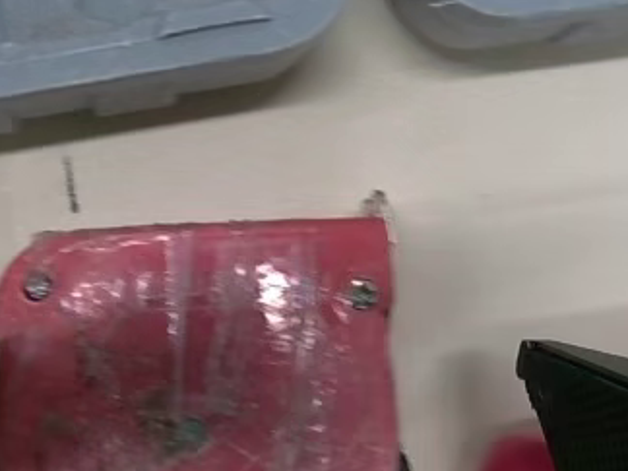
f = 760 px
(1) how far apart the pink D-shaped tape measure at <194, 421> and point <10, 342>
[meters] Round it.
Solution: 0.03 m
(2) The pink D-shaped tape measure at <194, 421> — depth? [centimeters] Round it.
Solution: 10 cm
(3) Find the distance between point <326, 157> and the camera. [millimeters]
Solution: 124 mm
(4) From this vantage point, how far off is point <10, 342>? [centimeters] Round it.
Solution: 9 cm
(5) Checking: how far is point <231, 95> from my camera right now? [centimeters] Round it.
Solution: 12 cm
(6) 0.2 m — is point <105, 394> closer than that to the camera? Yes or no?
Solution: yes
